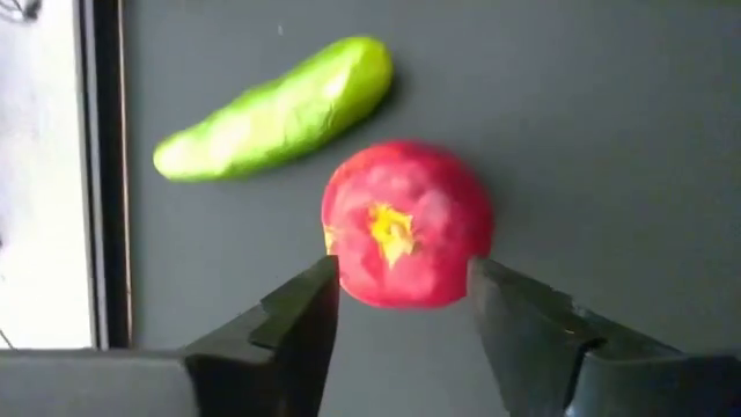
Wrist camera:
If the green cucumber were picked up and set down at the red apple, it would have traveled across the image to the right.
Sliding the red apple over to the green cucumber would move it in the image in this vertical direction: up.
